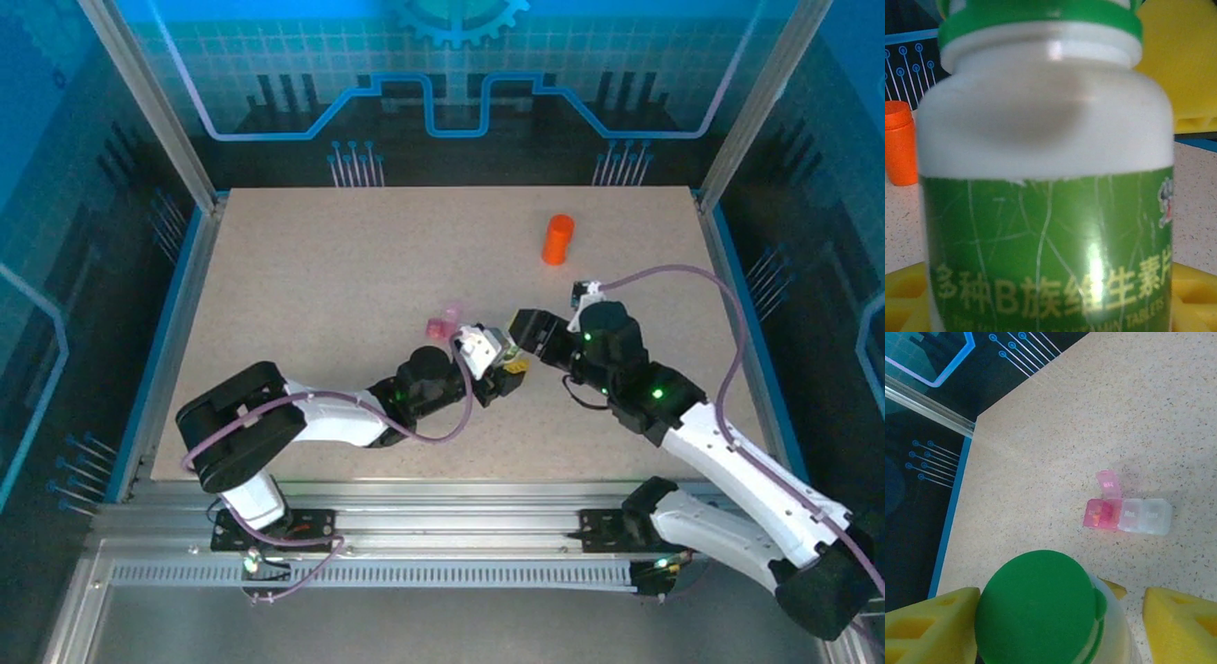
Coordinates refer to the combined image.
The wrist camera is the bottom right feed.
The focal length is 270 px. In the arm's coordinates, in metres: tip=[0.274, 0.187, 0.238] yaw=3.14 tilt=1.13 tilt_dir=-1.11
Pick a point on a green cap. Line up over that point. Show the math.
Green cap: pixel (1037, 608)
Going straight down, the gripper lands at: (1063, 601)
Error right in the image ≈ 0.005 m, after correcting for the viewing angle (in raw pixels, the point is left of the landing spot)
Error up in the image ≈ -0.004 m
Image right, in the arm's axes = (cos(yaw), sin(yaw)) = (cos(3.14), sin(3.14)) = (-1.000, 0.002)
Image up, in the arm's axes = (-sin(yaw), cos(yaw)) = (-0.002, -1.000)
Move = error right * image right + error up * image up = 0.005 * (-1.000, 0.002) + (-0.004) * (-0.002, -1.000) = (-0.005, 0.004) m
New position = tip + move = (0.274, 0.187) + (-0.005, 0.004) = (0.269, 0.191) m
Length of the move = sqrt((-0.005)^2 + 0.004^2) = 0.006 m
Already lined up (within 0.02 m)? 0.006 < 0.02, so yes
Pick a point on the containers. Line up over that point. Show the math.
Containers: pixel (1128, 515)
Going straight down, the gripper lands at: (1063, 601)
Error right in the image ≈ -0.078 m, after correcting for the viewing angle (in raw pixels, the point is right of the landing spot)
Error up in the image ≈ 0.123 m
Image right, in the arm's axes = (cos(yaw), sin(yaw)) = (cos(3.14), sin(3.14)) = (-1.000, 0.002)
Image up, in the arm's axes = (-sin(yaw), cos(yaw)) = (-0.002, -1.000)
Move = error right * image right + error up * image up = -0.078 * (-1.000, 0.002) + 0.123 * (-0.002, -1.000) = (0.078, -0.123) m
New position = tip + move = (0.274, 0.187) + (0.078, -0.123) = (0.352, 0.064) m
Length of the move = sqrt(0.078^2 + (-0.123)^2) = 0.146 m
Already lined up (within 0.02 m)? 0.146 >= 0.02, so no
